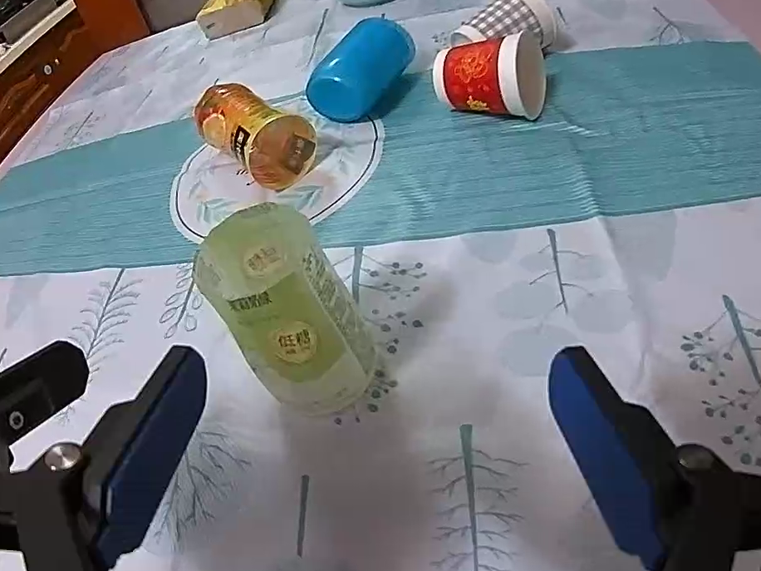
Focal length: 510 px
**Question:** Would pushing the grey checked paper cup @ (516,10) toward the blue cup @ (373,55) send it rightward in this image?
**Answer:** No.

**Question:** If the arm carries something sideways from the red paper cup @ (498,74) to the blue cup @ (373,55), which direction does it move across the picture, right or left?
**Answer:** Left.

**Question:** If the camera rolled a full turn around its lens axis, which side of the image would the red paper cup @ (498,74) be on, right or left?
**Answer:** Right.

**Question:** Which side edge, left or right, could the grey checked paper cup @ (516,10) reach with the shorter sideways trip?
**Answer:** Right.

